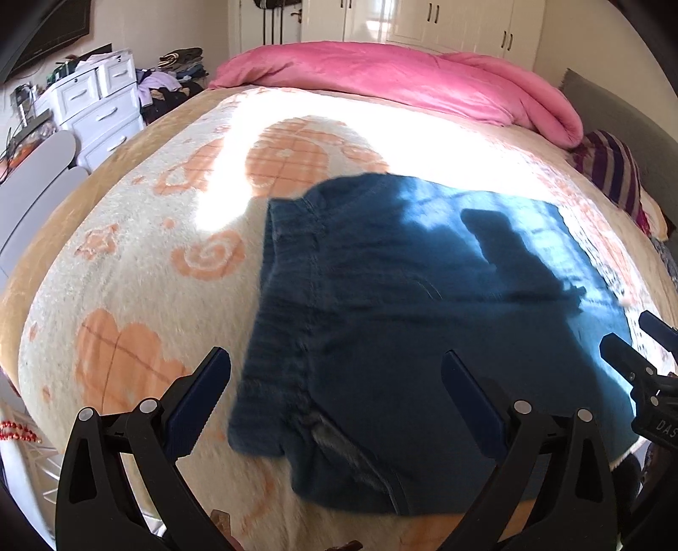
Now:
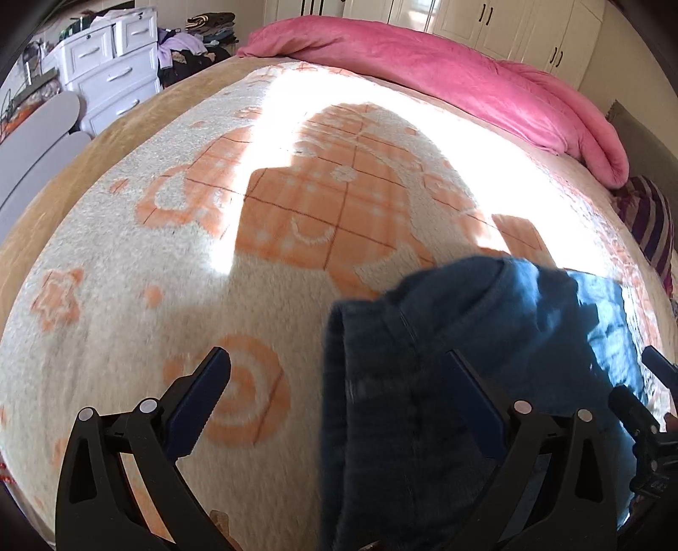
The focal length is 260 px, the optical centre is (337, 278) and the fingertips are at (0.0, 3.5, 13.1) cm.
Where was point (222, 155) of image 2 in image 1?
[207, 155]
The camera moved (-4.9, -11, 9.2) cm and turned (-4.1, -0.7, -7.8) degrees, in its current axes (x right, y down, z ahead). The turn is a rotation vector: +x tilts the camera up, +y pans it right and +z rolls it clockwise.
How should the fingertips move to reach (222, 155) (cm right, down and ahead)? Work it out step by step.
Same point in image 1: (207, 155)
Lens distortion: too large to triangulate
Depth ≈ 21.8 cm
Right of the camera ≈ -11.3 cm
Down from the camera ≈ -12.2 cm
From the fingertips = (right, down, depth) - fingertips = (-11.3, -12.2, 21.8) - (0.0, 3.5, 13.1) = (-11.3, -15.7, 8.7) cm
Would closing now pinch that exact spot? no
